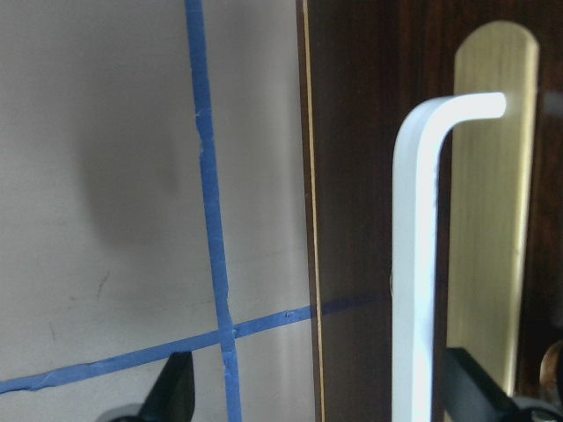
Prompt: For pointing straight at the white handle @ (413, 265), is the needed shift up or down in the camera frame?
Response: up

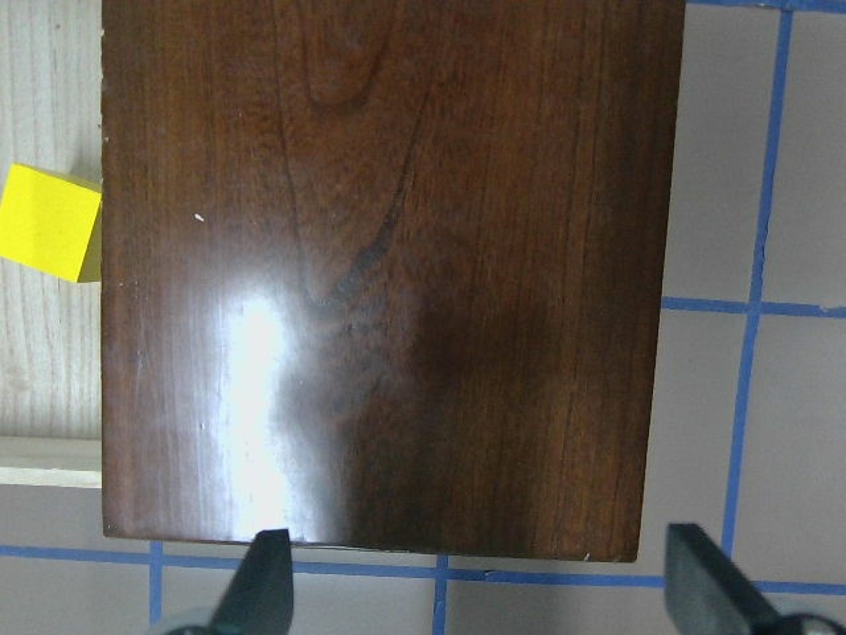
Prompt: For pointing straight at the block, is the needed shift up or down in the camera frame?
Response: up

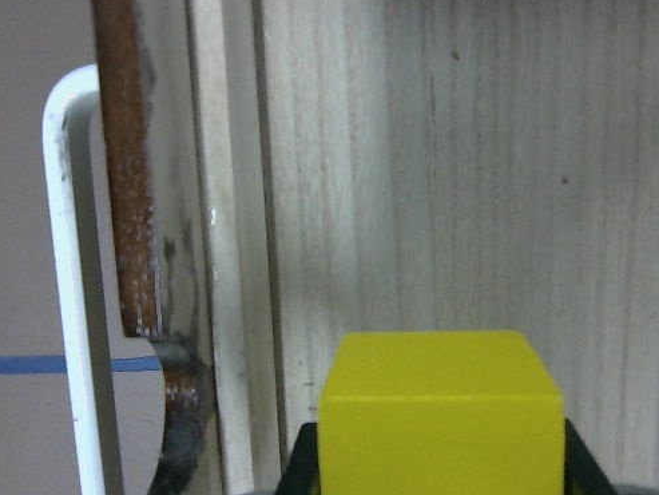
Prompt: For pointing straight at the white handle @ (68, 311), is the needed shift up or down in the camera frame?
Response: up

